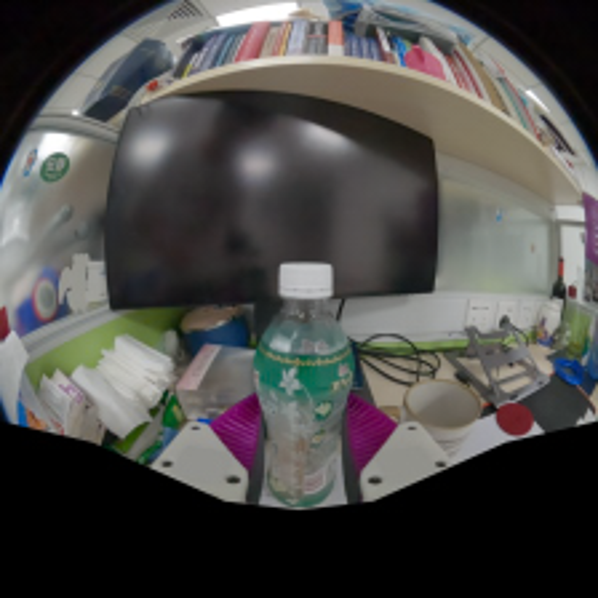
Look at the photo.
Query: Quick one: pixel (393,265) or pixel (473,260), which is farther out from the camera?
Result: That would be pixel (473,260).
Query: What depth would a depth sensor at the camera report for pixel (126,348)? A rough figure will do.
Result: Looks like 238 mm.
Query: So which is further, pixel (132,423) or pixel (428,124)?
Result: Looks like pixel (428,124).
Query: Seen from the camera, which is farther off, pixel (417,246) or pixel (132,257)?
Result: Probably pixel (417,246).
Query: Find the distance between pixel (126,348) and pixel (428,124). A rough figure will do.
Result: Best guess: 593 mm.
